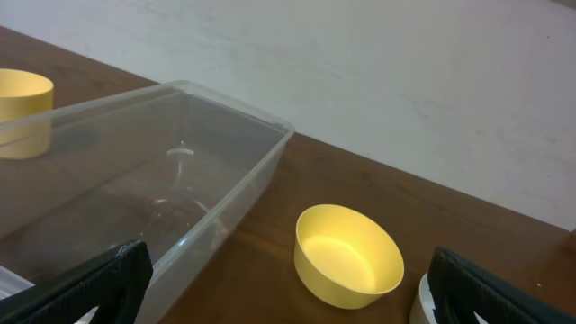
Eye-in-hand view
> What distance separates the cup near 34,95 from the camera in cm? Tell me briefly.
Around 29.8 centimeters.
> In the gripper frame, how far must I translate up or down so I'm aligned with the cup near 34,95 in cm? Tell me briefly.
Should be 0.8 centimeters up.
> how far from the yellow bowl near 348,262 are the gripper tips right now
(Unit: cm) Tell me briefly.
I estimate 27.8 centimeters.
> How far must the fingertips go to be at the container near 153,171 in cm? Tell me briefly.
roughly 34.4 centimeters
> Can you confirm the cup near 34,95 lies to the right of the end effector? Yes or no?
no
